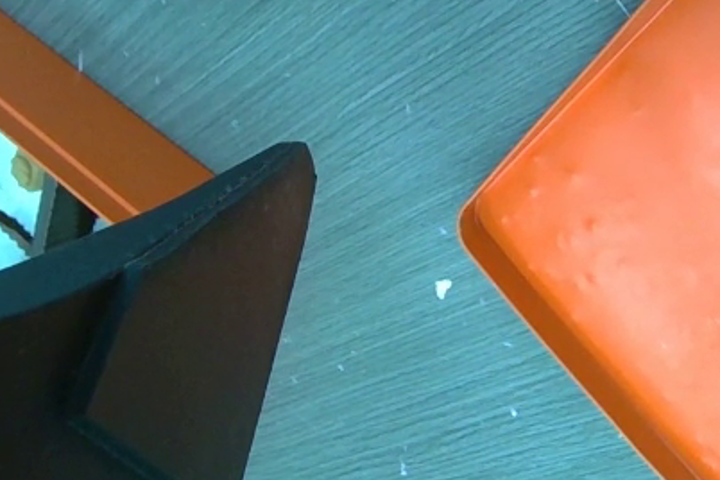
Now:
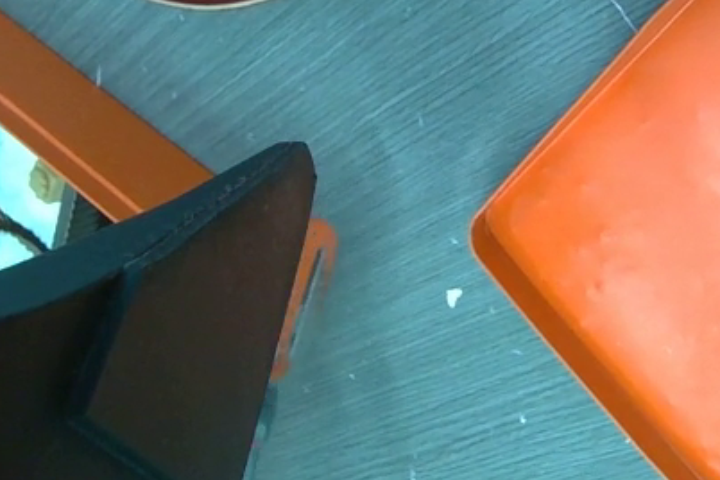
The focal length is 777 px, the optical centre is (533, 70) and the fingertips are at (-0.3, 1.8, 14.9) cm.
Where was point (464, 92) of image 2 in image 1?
[453, 78]
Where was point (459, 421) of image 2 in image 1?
[449, 414]
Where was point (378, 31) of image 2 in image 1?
[364, 15]
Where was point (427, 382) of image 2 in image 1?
[416, 374]
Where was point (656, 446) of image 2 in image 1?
[649, 442]
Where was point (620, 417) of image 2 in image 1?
[613, 412]
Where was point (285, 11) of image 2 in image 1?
out of view
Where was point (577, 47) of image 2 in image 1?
[568, 32]
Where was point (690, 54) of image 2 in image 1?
[684, 40]
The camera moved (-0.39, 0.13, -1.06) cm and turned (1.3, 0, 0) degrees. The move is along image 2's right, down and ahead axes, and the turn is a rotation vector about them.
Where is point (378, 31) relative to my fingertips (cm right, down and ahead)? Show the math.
In image 1: (364, 15)
Lens distortion: small
Without the rotation = (364, 15) rotated by (-1.3, 0, 0) degrees = (364, 33)
Parallax in x = 364 − 378 = -14 px
Pixels from centre = 364 − 533 = -169 px
Depth = (focal length × move right − pixels from centre × move ahead) ÷ parallax = (777 × (-0.39) − (-169) × (-1.06)) ÷ (-14) = (-303.03 − 179.14) ÷ (-14) = -482.17 ÷ (-14) = 34.4 cm
Right of the camera = (x − centre x) × depth ÷ focal length = (378 − 533) × 34.4 ÷ 777 = -6.9 cm
Down from the camera = (y − centre y) × depth ÷ focal length = (31 − 70) × 34.4 ÷ 777 = -1.7 cm
Offset = (right, down, depth) − fingertips = (-6.9, -1.7, 34.4) − (-0.3, 1.8, 14.9) = (-6.6, -3.5, 19.5) cm
Between the fingers? no
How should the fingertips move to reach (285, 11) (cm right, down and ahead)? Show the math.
In image 1: out of view, so can't triangulate
Depth ≈ 36.4 cm
Right of the camera = (x − centre x) × depth ÷ focal length = (285 − 533) × 36.4 ÷ 777 = -11.6 cm
Down from the camera = (y − centre y) × depth ÷ focal length = (11 − 70) × 36.4 ÷ 777 = -2.8 cm
Offset = (right, down, depth) − fingertips = (-11.6, -2.8, 36.4) − (-0.3, 1.8, 14.9) = (-11.3, -4.6, 21.5) cm
Between the fingers? no
